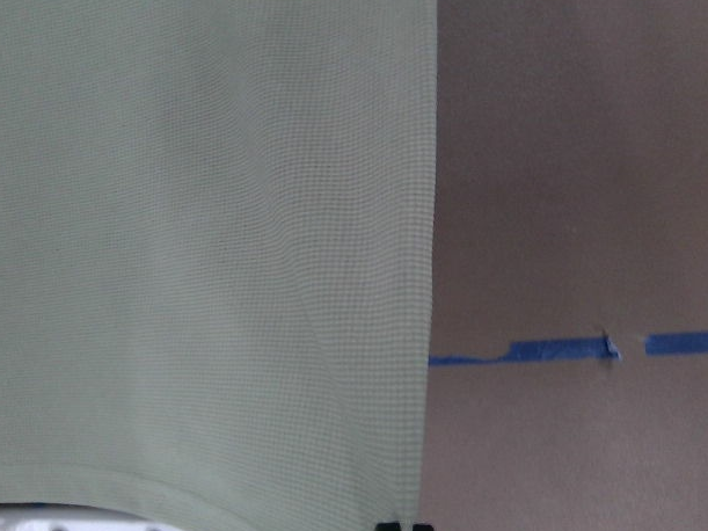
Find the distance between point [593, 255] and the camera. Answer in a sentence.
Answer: It's roughly 9.7 in from the lens.
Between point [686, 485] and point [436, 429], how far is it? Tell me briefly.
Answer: About 4.6 in, straight-line.
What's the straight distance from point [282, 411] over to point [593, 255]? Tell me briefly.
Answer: Roughly 6.1 in in a straight line.
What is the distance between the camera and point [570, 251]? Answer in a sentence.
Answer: That's 9.7 in.
